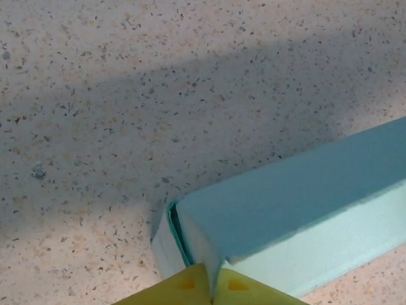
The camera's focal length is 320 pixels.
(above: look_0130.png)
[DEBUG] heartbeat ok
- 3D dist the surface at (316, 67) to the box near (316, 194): 6.8 inches.
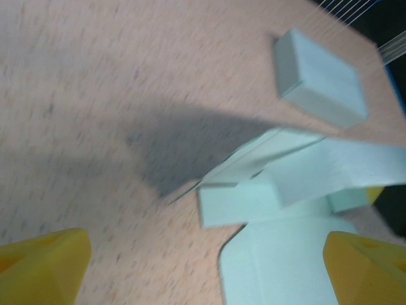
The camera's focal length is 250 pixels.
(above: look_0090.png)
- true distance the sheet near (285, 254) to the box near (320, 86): 8.9 inches.
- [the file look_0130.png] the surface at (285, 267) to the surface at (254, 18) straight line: 7.7 inches.
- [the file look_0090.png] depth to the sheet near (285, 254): 9.9 inches.
